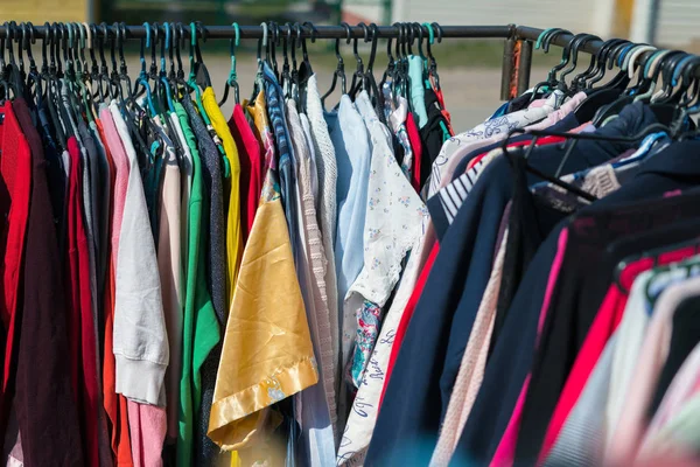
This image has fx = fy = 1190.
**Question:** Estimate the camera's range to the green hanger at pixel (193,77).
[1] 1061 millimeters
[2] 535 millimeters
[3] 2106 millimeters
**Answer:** 3

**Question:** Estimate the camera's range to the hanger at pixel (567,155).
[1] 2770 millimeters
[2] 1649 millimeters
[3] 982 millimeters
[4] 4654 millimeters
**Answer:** 2

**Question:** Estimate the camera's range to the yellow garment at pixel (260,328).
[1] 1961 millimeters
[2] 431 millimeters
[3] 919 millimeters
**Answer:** 1

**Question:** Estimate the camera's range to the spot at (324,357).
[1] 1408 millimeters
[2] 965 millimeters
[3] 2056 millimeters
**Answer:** 3

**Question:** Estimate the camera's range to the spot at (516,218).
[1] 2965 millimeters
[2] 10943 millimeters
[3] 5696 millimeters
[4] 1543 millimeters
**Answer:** 4

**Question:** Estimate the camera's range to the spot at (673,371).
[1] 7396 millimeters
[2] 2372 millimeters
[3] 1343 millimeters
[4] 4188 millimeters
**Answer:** 3

